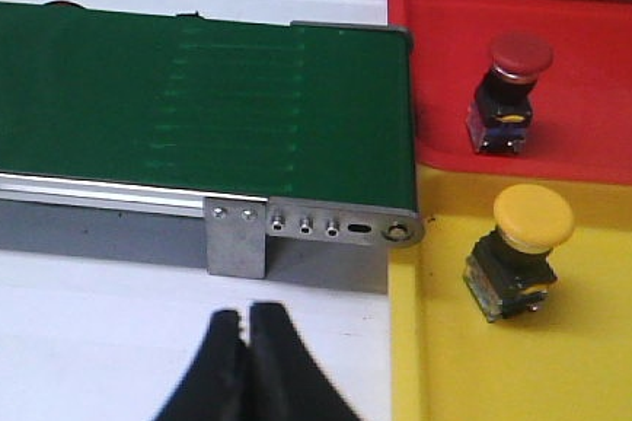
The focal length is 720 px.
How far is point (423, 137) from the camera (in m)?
0.492
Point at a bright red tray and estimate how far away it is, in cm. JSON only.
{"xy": [622, 99], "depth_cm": 51.6}
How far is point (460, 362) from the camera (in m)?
0.379
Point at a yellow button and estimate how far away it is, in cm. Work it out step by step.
Position in the image: (532, 213)
Edge pixels: (517, 185), (549, 248)
Apparent span = sqrt((549 - 517)^2 + (248 - 185)^2) = 71 px
Physical span ≈ 3.6 cm
Depth = focal length * physical span / apparent span = 720 * 3.6 / 71 = 36.5 cm
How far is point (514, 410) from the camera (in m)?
0.361
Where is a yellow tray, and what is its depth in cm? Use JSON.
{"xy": [561, 417], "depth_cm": 35.8}
